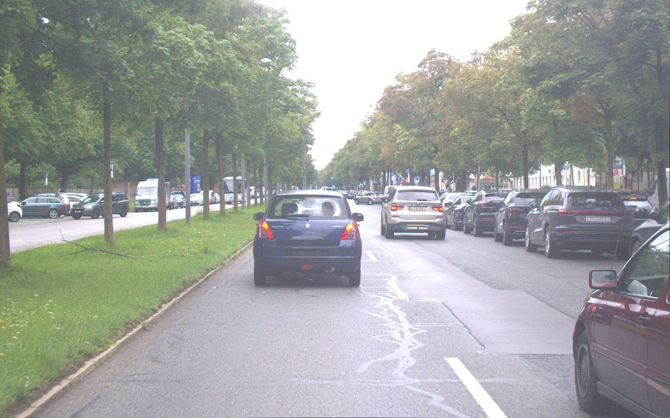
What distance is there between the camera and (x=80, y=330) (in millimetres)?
11106

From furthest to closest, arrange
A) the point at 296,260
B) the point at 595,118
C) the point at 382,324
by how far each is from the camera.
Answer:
1. the point at 595,118
2. the point at 296,260
3. the point at 382,324

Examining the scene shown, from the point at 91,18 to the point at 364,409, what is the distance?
1309 cm

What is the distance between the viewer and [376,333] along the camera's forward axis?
12764 mm

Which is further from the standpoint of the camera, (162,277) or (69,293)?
(162,277)

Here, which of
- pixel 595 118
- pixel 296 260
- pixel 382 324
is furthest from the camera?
pixel 595 118

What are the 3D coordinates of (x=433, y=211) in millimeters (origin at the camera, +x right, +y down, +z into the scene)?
(3015, 197, 35829)

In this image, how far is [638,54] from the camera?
82.0 ft

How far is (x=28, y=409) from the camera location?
7.68 meters

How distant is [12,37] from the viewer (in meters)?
13.9

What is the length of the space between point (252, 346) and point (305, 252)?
5830 millimetres

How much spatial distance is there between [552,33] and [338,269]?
10.8 metres

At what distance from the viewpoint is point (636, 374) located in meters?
6.86

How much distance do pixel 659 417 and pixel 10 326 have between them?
6.49 meters

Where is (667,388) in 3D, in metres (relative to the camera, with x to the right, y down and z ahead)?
(1.76, 0.96, 6.29)

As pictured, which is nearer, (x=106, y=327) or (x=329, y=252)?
(x=106, y=327)

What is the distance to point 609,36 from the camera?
2605 centimetres

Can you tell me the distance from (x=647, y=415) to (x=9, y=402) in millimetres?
3855

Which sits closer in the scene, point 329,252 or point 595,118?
point 329,252

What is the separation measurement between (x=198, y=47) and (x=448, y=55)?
45.8 m

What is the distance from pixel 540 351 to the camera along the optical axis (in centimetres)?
1134

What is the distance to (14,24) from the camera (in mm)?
13595

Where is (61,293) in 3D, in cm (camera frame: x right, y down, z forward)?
(-339, 110, 1497)
